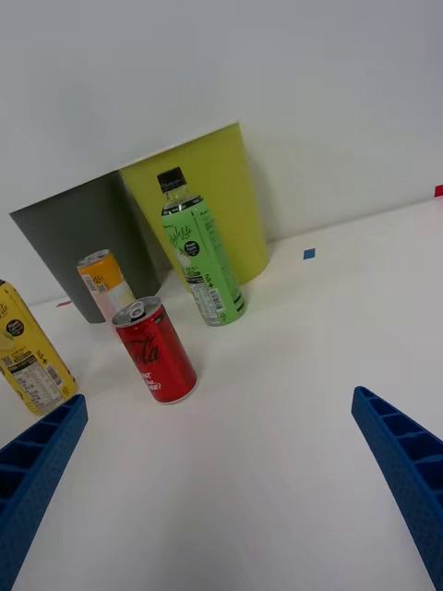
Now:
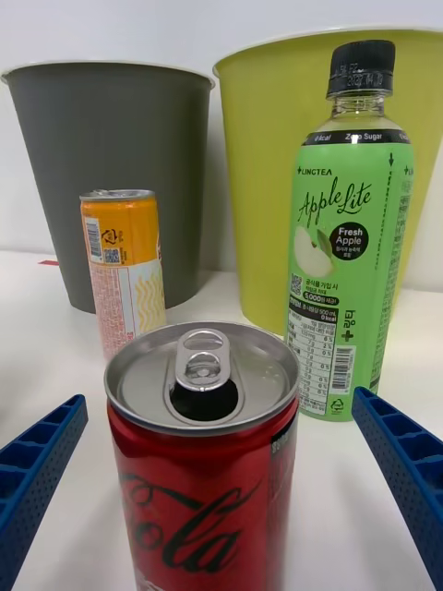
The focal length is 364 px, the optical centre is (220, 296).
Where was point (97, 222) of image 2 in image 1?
[88, 275]
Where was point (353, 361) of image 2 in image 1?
[219, 294]
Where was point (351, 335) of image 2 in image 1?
[212, 284]
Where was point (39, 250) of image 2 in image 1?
[54, 298]
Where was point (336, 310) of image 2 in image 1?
[201, 276]
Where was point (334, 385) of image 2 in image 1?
[217, 308]
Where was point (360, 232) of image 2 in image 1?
[193, 243]
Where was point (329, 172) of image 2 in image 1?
[171, 225]
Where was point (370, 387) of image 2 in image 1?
[234, 302]
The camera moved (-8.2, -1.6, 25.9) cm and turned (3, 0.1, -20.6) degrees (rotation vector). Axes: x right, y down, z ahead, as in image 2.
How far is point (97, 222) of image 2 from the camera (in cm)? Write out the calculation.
In image 1: (88, 275)
Lens distortion: small
Corrected for the turn = (88, 275) rotated by (-3, -0.1, 20.6) degrees = (100, 249)
Parallax in y = 249 - 222 = 27 px
Pixels from centre = 249 - 296 = -47 px
Depth = (focal length × move down - pixels from centre × move ahead) / parallax = (364 × (-1.6) - (-47) × 25.9) / 27 = (-582.4 - (-1217.3)) / 27 = 634.9 / 27 = 23.5 cm
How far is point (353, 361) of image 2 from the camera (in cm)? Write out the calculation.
In image 1: (219, 294)
Lens distortion: small
Corrected for the turn = (219, 294) rotated by (-3, -0.1, 20.6) degrees = (216, 312)
Parallax in x = 216 - 353 = -137 px
Pixels from centre = 216 - 220 = -4 px
Depth = (focal length × move right - pixels from centre × move ahead) / parallax = (364 × (-8.2) - (-4) × 25.9) / (-137) = (-2984.8 - (-103.6)) / (-137) = -2881.2 / (-137) = 21.0 cm
